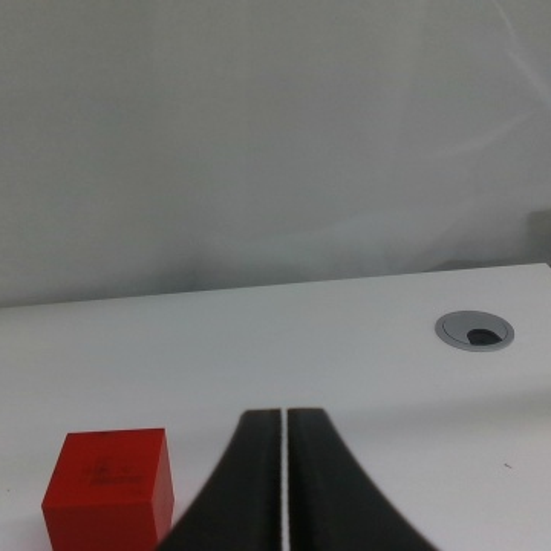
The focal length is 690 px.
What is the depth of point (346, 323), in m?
0.539
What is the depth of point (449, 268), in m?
0.672
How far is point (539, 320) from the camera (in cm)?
54.3
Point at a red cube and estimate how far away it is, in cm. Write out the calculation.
Position in the image: (109, 489)
Edge pixels: (46, 489), (172, 489)
Apparent size = 172 - 46 = 126 px
Real size ~ 6.2 cm
Depth = focal length * real size / apparent size = 690 * 6.2 / 126 = 34.0 cm
